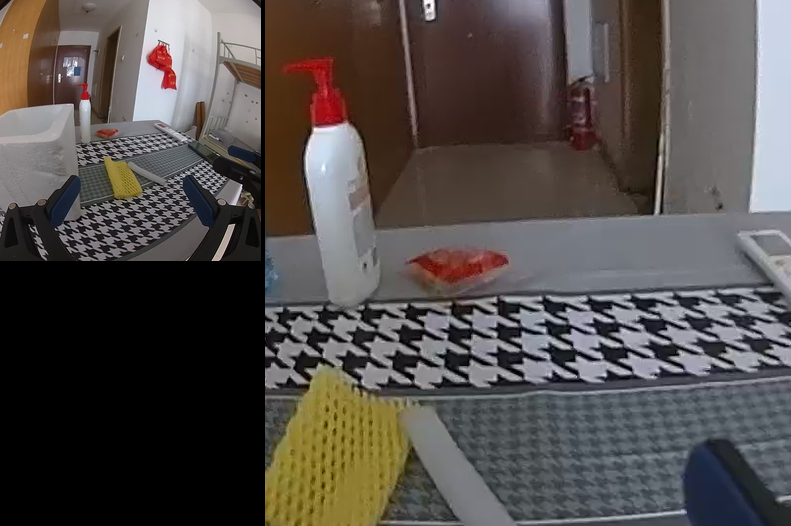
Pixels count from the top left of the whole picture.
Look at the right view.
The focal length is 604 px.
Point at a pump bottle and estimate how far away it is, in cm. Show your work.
Location: (339, 214)
Edges: (316, 58), (357, 303)
Apparent size = √((357 − 316)² + (303 − 58)²) = 248 px
True size ≈ 19.9 cm
Distance = focal length × true size / apparent size = 604 × 19.9 / 248 = 48.5 cm
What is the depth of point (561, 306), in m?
0.46
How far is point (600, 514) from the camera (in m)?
0.27
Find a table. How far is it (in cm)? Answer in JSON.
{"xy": [640, 234], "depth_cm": 57.5}
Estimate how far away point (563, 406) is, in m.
0.35
